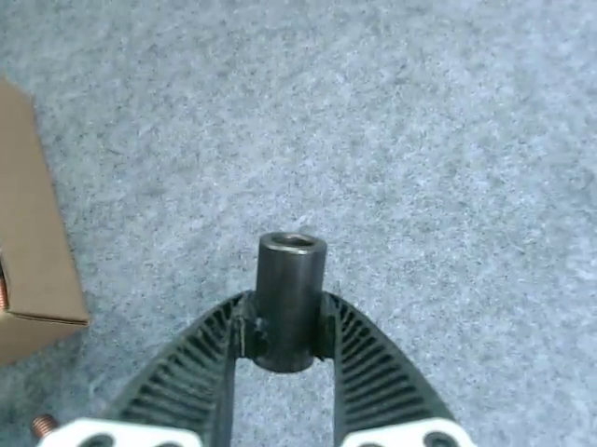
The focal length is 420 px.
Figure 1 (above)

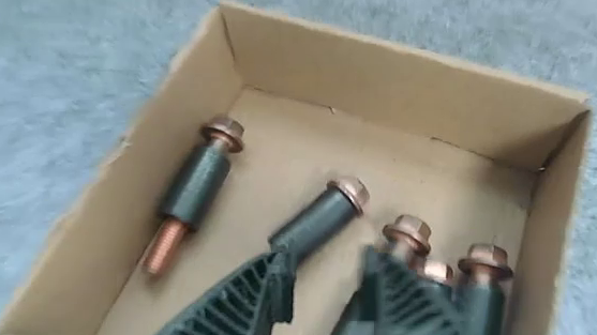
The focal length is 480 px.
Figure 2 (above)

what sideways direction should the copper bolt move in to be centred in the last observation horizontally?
right
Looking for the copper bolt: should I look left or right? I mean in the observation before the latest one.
left
